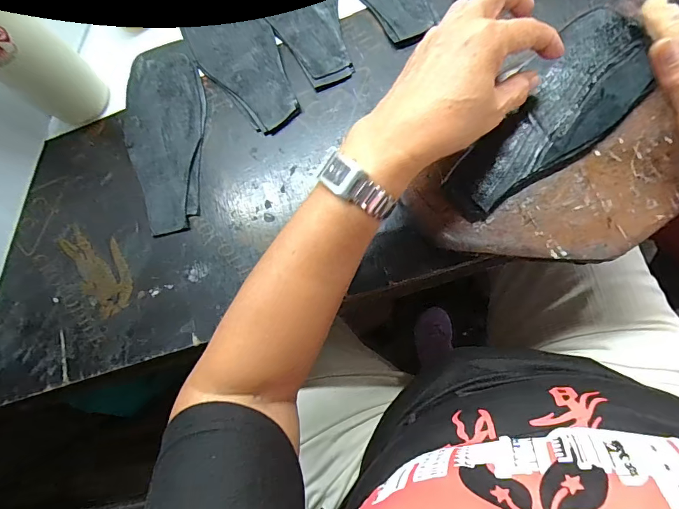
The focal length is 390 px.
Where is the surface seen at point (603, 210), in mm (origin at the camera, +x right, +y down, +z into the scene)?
(199, -33, 293)

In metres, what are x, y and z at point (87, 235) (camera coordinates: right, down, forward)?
(-0.245, -0.018, 0.379)

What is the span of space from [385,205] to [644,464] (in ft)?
0.59

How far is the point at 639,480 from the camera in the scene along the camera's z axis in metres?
0.17

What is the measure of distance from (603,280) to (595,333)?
0.05 meters

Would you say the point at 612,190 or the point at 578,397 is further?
the point at 612,190

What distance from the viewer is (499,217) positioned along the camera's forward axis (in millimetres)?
306

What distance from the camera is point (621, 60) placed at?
303 mm

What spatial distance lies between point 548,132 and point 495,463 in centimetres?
24.1

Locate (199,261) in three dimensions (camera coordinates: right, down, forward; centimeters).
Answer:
(-13.1, 0.7, 36.2)

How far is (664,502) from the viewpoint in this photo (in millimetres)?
155

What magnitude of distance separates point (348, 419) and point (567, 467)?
271 millimetres

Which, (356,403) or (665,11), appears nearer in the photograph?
(665,11)

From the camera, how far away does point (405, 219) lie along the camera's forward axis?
339mm

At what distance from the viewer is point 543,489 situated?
0.18m

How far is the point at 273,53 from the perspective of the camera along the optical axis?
15.13 inches

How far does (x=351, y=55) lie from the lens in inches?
14.95

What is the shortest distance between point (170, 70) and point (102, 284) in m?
0.23

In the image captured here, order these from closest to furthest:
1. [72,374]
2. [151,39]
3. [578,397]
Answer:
[578,397] < [72,374] < [151,39]

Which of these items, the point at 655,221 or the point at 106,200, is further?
the point at 106,200

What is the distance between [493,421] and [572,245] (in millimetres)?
142

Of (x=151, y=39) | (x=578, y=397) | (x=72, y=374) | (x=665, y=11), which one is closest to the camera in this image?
(x=578, y=397)

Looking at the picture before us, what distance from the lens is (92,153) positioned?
0.39 m
